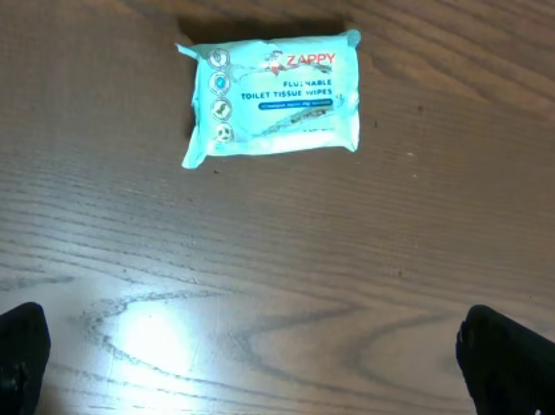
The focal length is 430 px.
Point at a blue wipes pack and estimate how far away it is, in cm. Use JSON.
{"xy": [276, 101], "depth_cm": 27.5}
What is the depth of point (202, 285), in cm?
32.0
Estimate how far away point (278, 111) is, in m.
0.276
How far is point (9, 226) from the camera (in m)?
0.284
